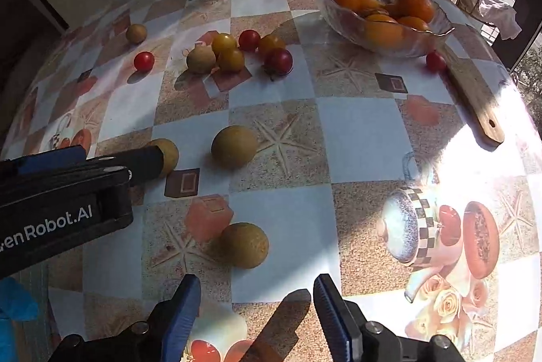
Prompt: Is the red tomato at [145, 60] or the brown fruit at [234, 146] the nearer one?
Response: The brown fruit is closer to the camera.

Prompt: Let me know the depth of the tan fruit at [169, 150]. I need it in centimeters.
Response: It's roughly 14.9 cm from the lens.

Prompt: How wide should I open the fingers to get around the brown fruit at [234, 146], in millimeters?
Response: Somewhere near 28 mm.

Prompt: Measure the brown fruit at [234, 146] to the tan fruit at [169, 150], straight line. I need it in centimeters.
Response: Around 4.5 cm.

